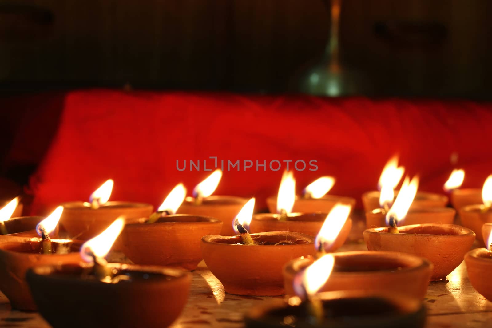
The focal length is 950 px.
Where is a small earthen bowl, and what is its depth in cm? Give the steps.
Pixel: (370, 273)
Edges: (283, 271), (431, 273)
Apparent size = √((431 - 283)² + (273 - 271)²) = 148 px
Actual size ≈ 6.6 cm
Distance from the camera = focal length × actual size / apparent size = 950 × 6.6 / 148 = 42.4 cm
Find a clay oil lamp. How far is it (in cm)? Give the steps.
Pixel: (253, 257)
Edges: (205, 262), (313, 250)
Apparent size = √((313 - 205)² + (262 - 250)²) = 109 px
Actual size ≈ 5.7 cm
Distance from the camera = focal length × actual size / apparent size = 950 × 5.7 / 109 = 49.7 cm
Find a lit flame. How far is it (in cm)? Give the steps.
Pixel: (403, 199)
Edges: (388, 224), (415, 176)
Apparent size = √((415 - 388)² + (224 - 176)²) = 55 px
Actual size ≈ 3.3 cm
Distance from the camera = focal length × actual size / apparent size = 950 × 3.3 / 55 = 57.0 cm
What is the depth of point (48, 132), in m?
0.76
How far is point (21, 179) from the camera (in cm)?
78.0
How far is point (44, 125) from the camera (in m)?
0.76
